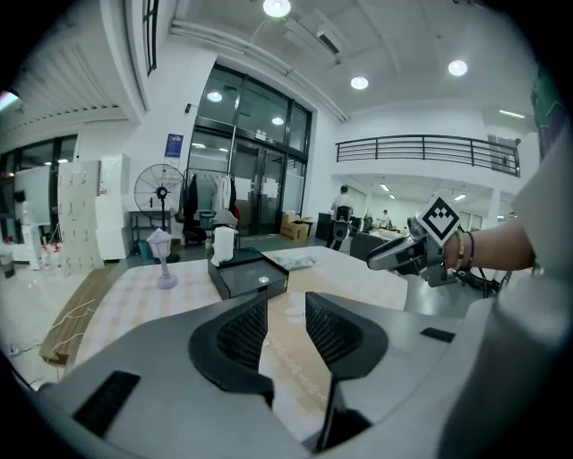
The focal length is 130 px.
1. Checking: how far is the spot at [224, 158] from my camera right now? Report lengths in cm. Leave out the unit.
288
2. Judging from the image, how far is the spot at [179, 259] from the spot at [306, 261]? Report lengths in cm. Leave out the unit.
226
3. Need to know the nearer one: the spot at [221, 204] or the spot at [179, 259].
spot at [179, 259]
